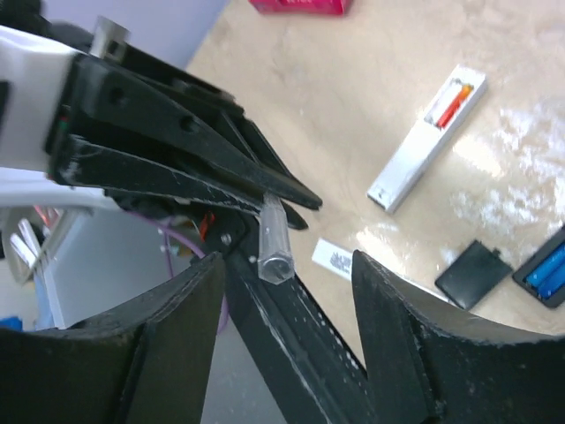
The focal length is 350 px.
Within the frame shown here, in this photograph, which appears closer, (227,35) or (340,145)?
(340,145)

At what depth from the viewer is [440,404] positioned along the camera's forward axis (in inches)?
2.57

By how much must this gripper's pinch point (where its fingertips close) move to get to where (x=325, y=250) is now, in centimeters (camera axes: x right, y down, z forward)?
(4.2, 2.0, 24.6)

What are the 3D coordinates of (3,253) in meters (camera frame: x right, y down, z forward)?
(-0.847, 0.108, 1.017)

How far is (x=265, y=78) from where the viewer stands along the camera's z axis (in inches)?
19.82

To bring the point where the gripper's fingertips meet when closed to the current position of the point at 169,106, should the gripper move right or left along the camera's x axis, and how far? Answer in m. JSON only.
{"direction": "left", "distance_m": 0.053}

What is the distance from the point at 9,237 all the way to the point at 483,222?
1184mm

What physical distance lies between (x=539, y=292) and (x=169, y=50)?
25.76 inches

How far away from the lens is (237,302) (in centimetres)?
45.6

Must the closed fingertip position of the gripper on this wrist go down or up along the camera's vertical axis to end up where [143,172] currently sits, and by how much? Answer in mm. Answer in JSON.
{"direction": "up", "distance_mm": 39}

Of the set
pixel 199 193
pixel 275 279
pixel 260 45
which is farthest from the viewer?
pixel 260 45

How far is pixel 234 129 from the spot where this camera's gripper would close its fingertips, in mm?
90

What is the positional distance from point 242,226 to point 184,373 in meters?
0.376

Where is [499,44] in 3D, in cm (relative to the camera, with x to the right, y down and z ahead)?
(20.0, -16.4, 32.6)

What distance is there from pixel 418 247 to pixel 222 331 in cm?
27.7

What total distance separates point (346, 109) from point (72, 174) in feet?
1.083

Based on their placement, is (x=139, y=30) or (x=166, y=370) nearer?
(x=166, y=370)

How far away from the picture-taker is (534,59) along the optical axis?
1.009ft

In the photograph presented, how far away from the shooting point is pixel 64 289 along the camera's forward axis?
75.1 cm

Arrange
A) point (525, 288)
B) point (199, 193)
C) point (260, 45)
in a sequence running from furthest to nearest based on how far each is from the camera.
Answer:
1. point (260, 45)
2. point (525, 288)
3. point (199, 193)

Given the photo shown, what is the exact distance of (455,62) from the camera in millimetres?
348

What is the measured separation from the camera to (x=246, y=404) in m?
0.423

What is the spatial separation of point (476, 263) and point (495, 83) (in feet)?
0.559

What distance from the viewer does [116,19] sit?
549 millimetres

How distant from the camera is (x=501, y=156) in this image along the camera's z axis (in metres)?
0.311

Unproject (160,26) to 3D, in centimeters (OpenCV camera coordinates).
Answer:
(-22.1, -32.6, 58.9)
